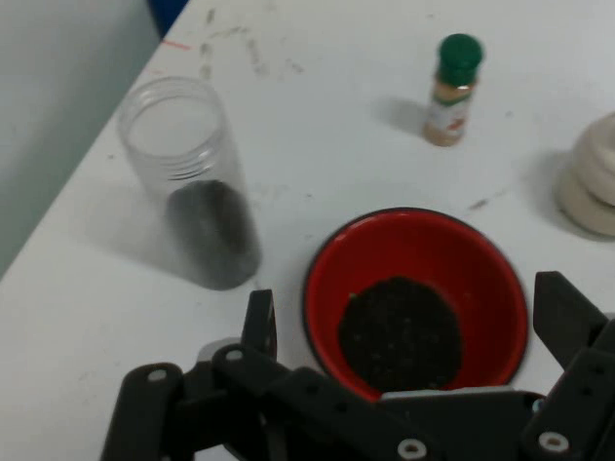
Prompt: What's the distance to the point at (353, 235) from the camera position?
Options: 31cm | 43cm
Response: 43cm

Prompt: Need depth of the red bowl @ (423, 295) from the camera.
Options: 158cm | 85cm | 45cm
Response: 45cm

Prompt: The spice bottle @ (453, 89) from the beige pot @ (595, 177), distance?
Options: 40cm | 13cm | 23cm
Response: 13cm

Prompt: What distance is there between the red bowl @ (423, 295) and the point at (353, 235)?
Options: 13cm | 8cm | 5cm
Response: 8cm

